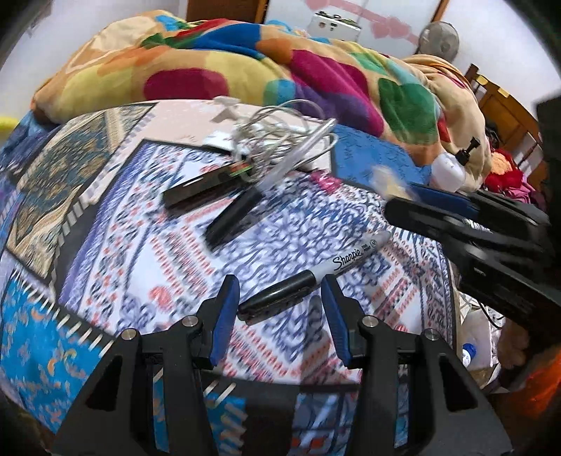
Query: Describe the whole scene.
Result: Black gripper fingers reach over a patterned fabric, close to a grey and black pen-like item. More slim dark items and a tangle of pale cord or bands lie further back, in front of a bunched, multicoloured cloth. A person's hand holding a black gripper-like device comes in from the right.
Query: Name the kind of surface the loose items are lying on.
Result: A patterned fabric cover
Query: If I'm looking through this camera, how far away is the patterned bedspread near (115,245)? Roughly is fine. Reply in plain English.
Result: Looking through the camera, the patterned bedspread near (115,245) is about 12 cm away.
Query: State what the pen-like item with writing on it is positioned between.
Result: It is between the tips of the two black gripper fingers.
